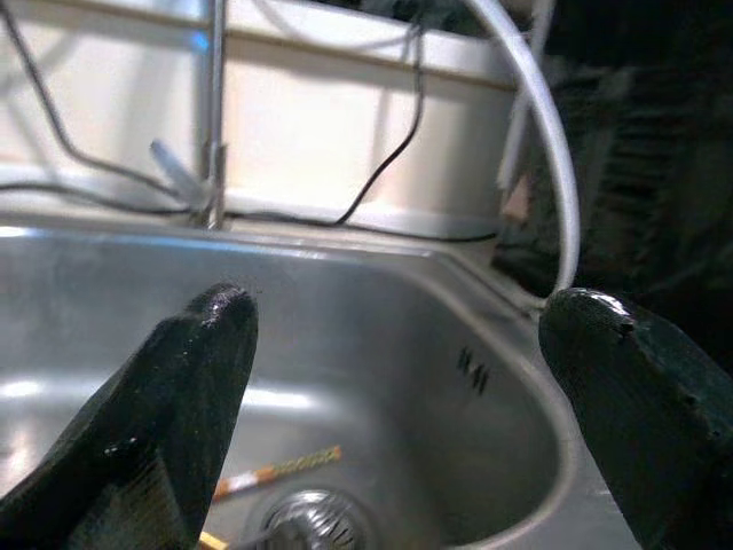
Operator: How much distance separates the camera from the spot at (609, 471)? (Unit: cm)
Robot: 7.9 centimetres.
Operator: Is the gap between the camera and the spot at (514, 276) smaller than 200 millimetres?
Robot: No.
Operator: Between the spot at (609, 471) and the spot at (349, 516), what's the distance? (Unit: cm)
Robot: 37.7 centimetres.
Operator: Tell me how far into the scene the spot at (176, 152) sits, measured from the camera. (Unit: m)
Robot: 0.539 metres.
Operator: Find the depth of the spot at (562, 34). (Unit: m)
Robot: 0.416 metres.
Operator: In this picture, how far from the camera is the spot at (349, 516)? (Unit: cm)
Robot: 40.3 centimetres.
